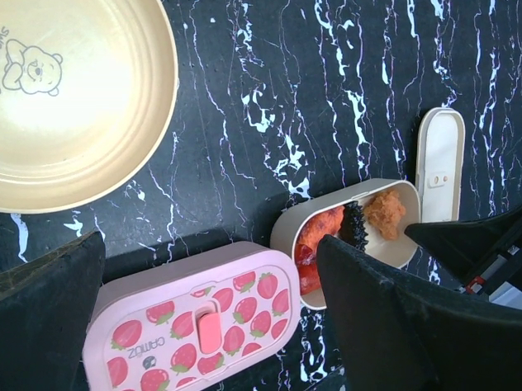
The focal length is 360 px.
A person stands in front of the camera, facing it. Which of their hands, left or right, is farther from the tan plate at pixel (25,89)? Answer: left
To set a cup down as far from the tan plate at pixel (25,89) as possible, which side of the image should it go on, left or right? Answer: right
